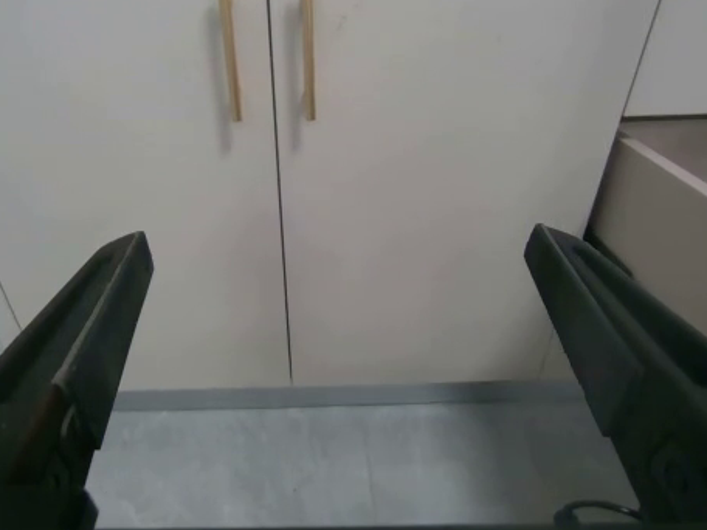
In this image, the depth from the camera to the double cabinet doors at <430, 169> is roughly 621 millimetres.
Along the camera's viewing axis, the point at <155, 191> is 596 millimetres out.
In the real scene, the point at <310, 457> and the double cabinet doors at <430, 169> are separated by 530 millimetres, point to point.
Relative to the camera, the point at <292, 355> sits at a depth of 786 millimetres.
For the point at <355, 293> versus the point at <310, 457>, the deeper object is the point at <310, 457>.
